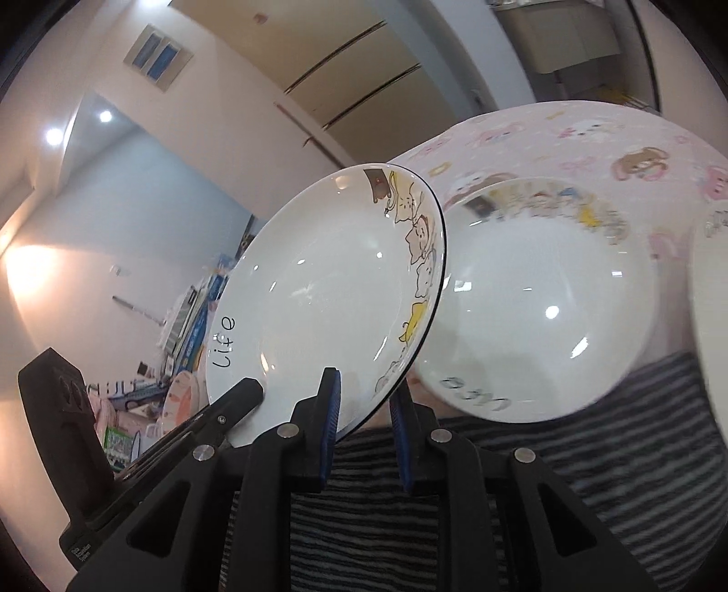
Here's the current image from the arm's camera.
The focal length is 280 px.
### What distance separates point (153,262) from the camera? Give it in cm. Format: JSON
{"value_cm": 212.6}

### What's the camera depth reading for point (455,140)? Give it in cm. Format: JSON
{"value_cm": 35.2}

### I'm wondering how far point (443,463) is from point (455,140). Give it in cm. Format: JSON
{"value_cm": 42.8}

